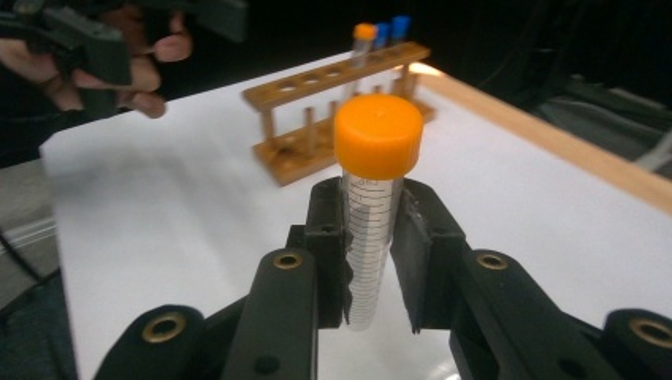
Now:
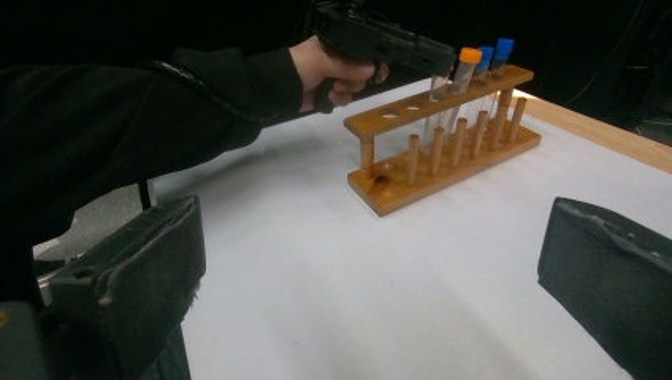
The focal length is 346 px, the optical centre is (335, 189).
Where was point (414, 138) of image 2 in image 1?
[310, 110]
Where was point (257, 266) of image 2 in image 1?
[153, 238]
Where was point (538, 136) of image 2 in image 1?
[434, 111]
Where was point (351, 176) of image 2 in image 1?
[254, 149]
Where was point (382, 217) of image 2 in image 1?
[283, 187]
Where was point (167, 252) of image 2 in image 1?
on the gripper
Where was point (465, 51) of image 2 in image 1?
[360, 27]
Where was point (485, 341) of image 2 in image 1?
hidden
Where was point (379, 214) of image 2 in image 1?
[280, 184]
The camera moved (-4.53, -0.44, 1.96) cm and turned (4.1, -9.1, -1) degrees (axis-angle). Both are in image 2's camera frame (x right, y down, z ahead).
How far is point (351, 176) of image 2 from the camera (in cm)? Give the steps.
In image 1: (254, 149)
Lens distortion: small
Without the rotation = (254, 149) rotated by (-4.1, 9.1, 1) degrees = (311, 174)
Parallax in x = 311 - 351 = -40 px
Pixels from centre = 311 - 335 = -24 px
Depth = (focal length * move right - pixels from centre * move ahead) / parallax = (346 * (-4.53) - (-24) * 1.96) / (-40) = (-1567.38 - (-47.04)) / (-40) = -1520.34 / (-40) = 38.0 cm
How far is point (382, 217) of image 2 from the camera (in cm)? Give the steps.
In image 1: (283, 187)
Lens distortion: small
Without the rotation = (283, 187) rotated by (-4.1, 9.1, 1) degrees = (338, 211)
Parallax in x = 338 - 382 = -44 px
Pixels from centre = 338 - 335 = 3 px
Depth = (focal length * move right - pixels from centre * move ahead) / parallax = (346 * (-4.53) - 3 * 1.96) / (-44) = (-1567.38 - 5.88) / (-44) = -1573.26 / (-44) = 35.8 cm
